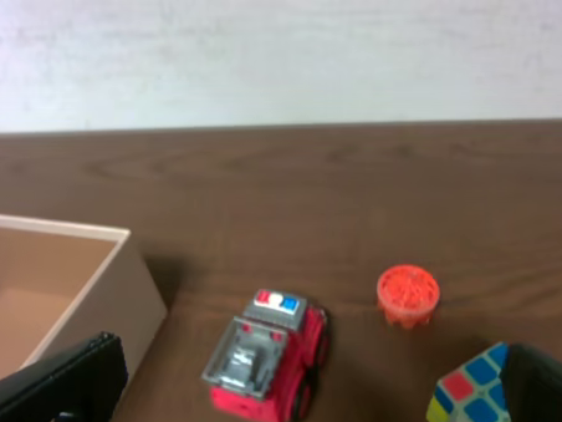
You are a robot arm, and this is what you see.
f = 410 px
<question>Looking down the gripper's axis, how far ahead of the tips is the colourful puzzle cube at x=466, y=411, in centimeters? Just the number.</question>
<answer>9.5</answer>
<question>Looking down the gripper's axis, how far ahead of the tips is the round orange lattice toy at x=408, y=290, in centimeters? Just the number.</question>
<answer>21.2</answer>
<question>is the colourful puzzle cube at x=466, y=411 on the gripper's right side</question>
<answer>Yes.</answer>
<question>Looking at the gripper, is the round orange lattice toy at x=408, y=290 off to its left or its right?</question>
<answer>right</answer>
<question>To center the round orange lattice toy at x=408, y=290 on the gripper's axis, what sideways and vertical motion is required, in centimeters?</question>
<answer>right by 8.1; down by 12.1</answer>
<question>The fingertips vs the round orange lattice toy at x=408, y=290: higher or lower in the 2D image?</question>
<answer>Lower.</answer>
